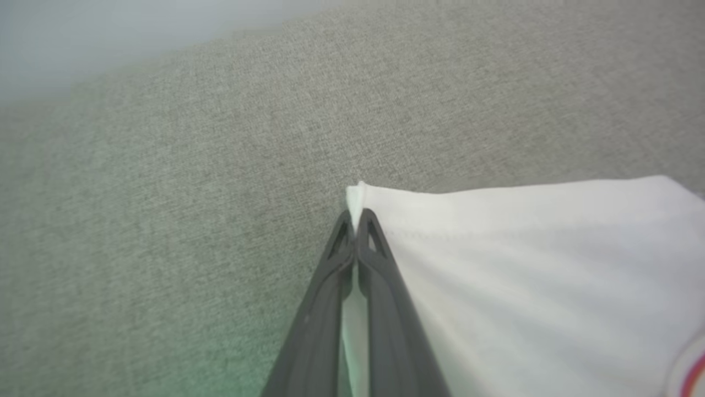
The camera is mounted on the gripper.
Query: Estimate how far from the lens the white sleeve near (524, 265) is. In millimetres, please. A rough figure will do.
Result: Approx. 96mm
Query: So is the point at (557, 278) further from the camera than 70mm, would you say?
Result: Yes
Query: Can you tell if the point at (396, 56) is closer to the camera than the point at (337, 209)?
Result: No
